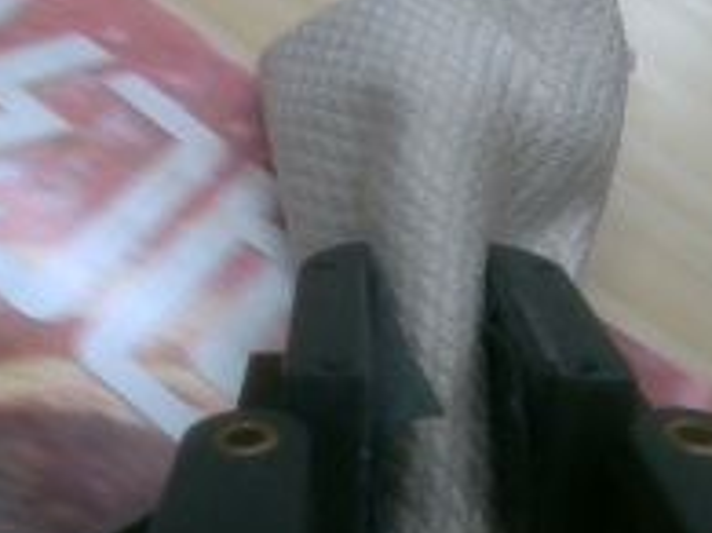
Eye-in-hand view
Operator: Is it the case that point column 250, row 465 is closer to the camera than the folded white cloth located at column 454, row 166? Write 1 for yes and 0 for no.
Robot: 1
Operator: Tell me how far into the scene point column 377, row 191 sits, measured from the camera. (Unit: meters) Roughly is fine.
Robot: 0.09 m
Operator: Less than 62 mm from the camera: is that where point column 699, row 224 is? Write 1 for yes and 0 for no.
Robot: 0
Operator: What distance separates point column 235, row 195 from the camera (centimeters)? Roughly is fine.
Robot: 13 cm
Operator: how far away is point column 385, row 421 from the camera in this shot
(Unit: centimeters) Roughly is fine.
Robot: 8 cm
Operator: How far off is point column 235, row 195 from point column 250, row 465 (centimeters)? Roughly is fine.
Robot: 7 cm
